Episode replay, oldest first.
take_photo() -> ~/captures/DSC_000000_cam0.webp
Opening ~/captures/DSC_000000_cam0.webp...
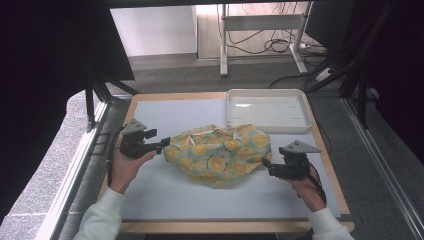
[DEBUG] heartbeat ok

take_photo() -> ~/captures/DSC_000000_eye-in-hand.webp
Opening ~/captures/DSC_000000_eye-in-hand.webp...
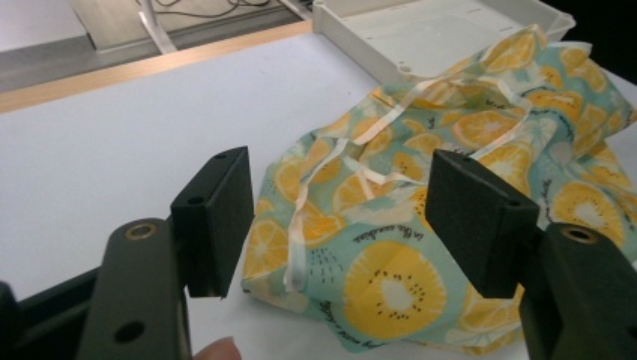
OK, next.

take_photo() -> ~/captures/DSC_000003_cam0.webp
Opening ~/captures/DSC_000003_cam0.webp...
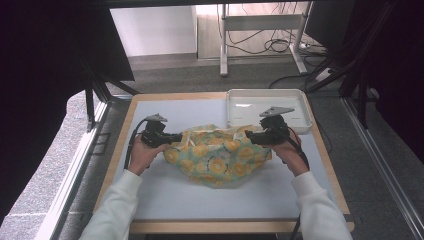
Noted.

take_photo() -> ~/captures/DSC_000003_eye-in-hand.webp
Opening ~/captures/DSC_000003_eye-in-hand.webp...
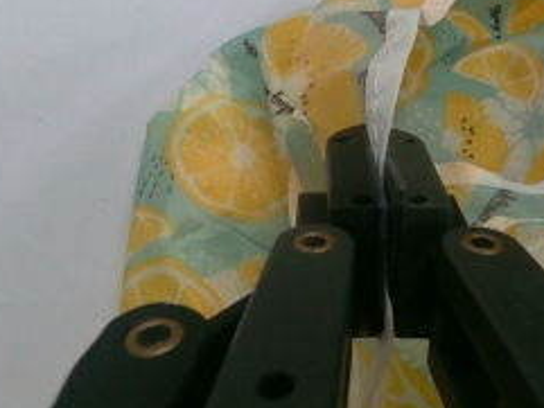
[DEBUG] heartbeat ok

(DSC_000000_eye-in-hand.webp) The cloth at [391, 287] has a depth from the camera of 14 cm.
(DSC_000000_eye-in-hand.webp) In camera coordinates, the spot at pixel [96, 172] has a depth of 27 cm.
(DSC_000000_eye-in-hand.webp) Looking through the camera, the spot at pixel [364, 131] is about 25 cm away.
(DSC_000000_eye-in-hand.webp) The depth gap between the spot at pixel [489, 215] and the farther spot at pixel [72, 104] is 24 cm.
